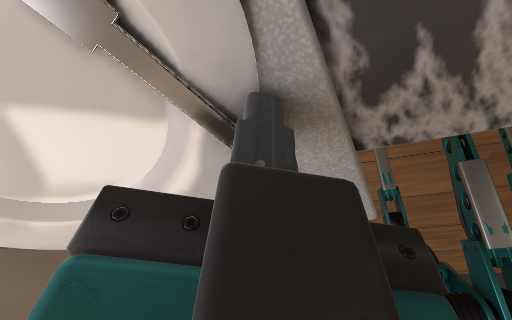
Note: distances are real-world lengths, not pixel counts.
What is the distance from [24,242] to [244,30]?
9.53 inches

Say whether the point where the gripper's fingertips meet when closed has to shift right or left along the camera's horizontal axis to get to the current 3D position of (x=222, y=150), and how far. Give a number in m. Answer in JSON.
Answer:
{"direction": "left", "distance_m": 0.026}

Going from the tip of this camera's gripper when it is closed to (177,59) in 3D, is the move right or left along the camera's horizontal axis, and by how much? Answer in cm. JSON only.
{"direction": "left", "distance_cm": 4.3}

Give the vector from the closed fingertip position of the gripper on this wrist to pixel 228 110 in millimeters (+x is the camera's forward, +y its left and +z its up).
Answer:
(2, 20, 2)

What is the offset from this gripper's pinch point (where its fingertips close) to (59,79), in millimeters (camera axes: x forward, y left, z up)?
(-16, 108, 15)

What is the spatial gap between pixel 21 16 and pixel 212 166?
12.3 centimetres

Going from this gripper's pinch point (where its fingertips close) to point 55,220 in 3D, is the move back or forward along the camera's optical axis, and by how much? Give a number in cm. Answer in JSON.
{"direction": "forward", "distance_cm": 4.9}

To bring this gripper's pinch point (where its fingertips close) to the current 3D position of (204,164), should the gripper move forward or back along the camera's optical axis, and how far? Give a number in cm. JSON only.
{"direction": "forward", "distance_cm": 3.0}

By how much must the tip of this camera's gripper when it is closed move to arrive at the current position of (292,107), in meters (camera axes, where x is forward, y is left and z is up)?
(0.000, -0.019, 0.004)

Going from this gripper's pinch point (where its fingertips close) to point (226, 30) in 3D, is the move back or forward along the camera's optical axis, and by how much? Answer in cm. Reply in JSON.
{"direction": "back", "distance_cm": 3.0}

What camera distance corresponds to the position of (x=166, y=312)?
5.2 centimetres

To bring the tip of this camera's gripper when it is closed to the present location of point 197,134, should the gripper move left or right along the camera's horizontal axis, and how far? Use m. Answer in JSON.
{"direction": "left", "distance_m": 0.041}

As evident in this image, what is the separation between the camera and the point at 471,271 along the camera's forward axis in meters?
0.439

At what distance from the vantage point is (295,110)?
15.7cm

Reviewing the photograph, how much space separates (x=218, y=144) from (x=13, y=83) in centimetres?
11.3

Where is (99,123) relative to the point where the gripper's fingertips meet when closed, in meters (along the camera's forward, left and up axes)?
(0.005, 0.099, -0.005)

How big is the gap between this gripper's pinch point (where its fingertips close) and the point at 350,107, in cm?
5.6

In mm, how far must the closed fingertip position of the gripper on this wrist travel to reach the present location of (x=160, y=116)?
63

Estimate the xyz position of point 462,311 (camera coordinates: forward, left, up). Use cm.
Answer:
(38.8, -30.6, -22.4)

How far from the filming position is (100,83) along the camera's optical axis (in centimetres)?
14.4
